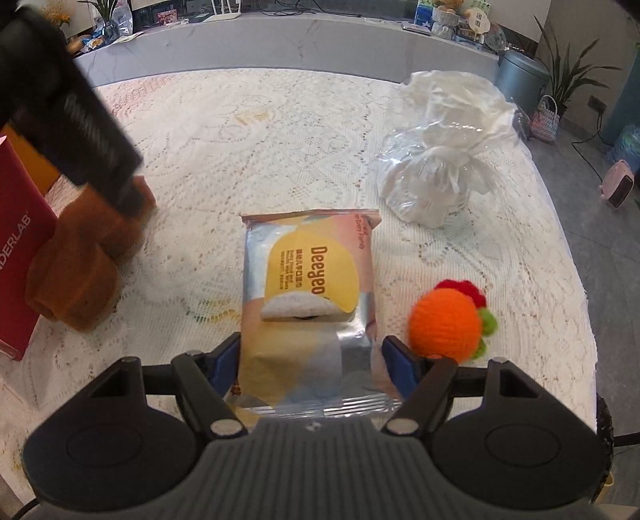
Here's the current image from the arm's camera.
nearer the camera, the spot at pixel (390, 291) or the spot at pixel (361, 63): the spot at pixel (390, 291)
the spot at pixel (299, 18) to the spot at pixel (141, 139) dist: 133 cm
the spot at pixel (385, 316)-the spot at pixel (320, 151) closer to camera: the spot at pixel (385, 316)
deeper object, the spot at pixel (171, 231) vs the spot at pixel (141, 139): the spot at pixel (141, 139)
